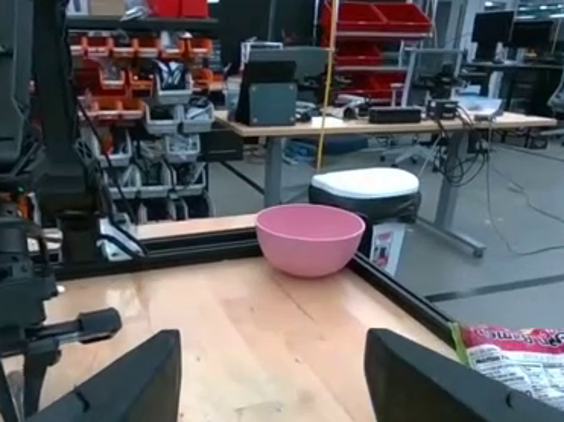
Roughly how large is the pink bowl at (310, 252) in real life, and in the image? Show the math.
Physical size: about 13.2 cm
Edges: (258, 237), (358, 244)
Size in the image = sqrt((358 - 258)^2 + (244 - 237)^2) = 100 px
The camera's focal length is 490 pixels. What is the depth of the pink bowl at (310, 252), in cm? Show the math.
Depth = focal length * physical size / size in the image = 490 * 13.2 / 100 = 64.7 cm
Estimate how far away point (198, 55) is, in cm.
214.7
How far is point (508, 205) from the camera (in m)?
3.656
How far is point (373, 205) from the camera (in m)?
1.930
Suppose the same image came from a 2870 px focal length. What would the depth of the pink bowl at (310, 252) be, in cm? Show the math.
Depth = focal length * physical size / size in the image = 2870 * 13.2 / 100 = 378.8 cm
